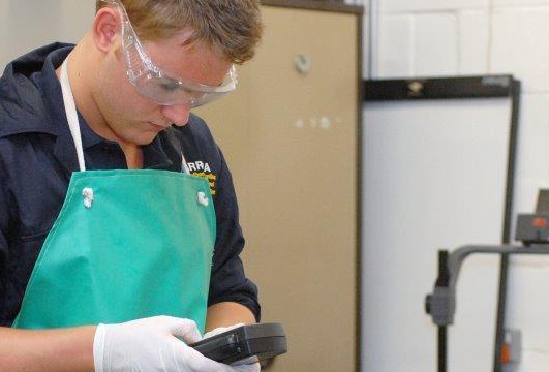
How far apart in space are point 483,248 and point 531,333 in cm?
73

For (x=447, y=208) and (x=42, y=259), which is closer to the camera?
(x=42, y=259)

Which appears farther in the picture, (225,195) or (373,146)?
(373,146)

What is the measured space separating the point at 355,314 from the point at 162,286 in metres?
2.46

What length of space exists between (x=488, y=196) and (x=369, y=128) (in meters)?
0.47

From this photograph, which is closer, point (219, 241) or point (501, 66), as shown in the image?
point (219, 241)

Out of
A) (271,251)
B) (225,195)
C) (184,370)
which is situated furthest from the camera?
(271,251)

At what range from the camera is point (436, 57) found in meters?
4.31

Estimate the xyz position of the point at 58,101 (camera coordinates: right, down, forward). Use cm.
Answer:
(-27, -10, 170)

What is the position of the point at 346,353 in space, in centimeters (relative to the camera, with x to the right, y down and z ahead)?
(22, 50, 409)

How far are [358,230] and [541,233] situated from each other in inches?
32.1

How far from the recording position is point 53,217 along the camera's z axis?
165 centimetres

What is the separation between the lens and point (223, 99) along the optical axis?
3715mm

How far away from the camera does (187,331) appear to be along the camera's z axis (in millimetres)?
1558

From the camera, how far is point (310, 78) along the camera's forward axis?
4.01m

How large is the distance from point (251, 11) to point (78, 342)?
0.44 metres

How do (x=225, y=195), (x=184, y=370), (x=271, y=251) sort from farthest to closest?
(x=271, y=251) → (x=225, y=195) → (x=184, y=370)

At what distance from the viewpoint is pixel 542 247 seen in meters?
3.44

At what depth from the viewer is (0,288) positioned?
1.62 meters

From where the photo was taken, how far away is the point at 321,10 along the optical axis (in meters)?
4.02

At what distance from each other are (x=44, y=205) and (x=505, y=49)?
8.92ft

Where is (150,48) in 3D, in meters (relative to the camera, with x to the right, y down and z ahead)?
(-0.15, -0.16, 1.63)

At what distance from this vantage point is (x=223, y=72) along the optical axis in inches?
66.3
